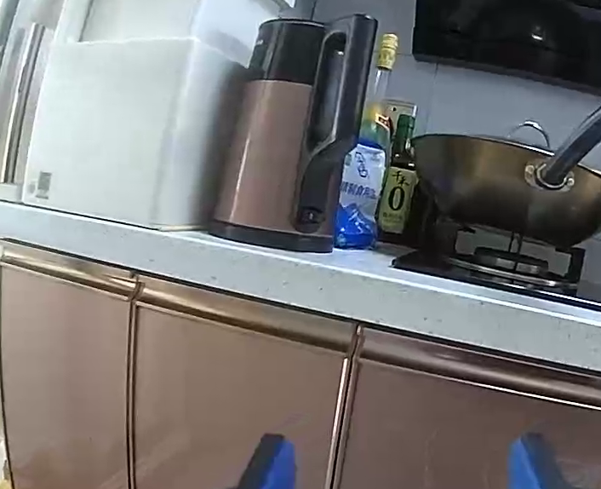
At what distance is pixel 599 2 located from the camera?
74.4 cm

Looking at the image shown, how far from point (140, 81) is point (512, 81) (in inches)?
28.72

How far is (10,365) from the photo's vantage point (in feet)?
2.168

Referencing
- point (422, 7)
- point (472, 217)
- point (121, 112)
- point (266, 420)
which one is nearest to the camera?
point (266, 420)

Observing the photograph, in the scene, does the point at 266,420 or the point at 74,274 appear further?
the point at 74,274

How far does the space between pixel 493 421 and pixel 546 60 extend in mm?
732

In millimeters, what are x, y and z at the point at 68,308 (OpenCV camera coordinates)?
(-294, 71, 609)

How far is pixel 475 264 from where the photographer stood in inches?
26.70

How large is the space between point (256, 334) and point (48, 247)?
30.9 centimetres

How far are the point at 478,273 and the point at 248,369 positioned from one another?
1.050 feet

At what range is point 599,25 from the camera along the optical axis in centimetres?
78.1

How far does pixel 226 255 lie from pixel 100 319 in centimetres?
19.5

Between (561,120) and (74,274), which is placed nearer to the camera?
(74,274)

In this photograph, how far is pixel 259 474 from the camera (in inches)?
4.08

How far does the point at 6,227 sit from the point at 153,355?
291mm

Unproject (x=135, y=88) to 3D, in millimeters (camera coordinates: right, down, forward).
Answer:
(-193, -179, 562)

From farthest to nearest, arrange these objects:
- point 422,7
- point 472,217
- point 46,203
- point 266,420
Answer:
point 422,7 > point 472,217 > point 46,203 > point 266,420

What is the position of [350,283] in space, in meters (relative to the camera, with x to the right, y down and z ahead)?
(0.046, 0.036, 0.480)

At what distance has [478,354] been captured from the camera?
0.447 meters

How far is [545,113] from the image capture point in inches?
36.82

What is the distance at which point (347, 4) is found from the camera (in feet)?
3.480

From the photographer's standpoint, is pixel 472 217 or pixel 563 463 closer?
pixel 563 463

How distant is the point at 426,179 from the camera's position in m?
0.694
